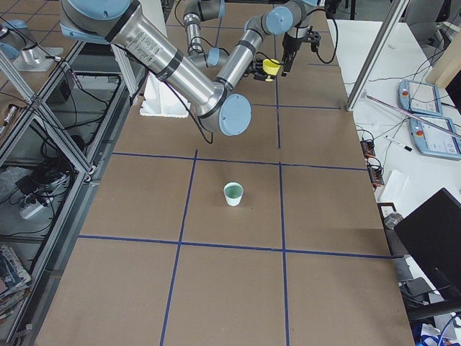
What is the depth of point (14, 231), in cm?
180.9
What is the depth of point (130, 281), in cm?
94.1
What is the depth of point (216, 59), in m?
1.228
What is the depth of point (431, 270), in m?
0.884
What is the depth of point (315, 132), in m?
1.353
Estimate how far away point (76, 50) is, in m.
1.873
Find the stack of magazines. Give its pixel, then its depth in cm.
(15, 280), 152.0 cm
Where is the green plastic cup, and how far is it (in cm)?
(233, 191), 112.6 cm
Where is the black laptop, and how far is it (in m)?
(432, 231), 0.824 m
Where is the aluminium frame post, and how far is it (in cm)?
(396, 11), 101.3 cm
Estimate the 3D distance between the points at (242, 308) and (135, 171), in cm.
72.9
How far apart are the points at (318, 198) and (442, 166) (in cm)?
75.3
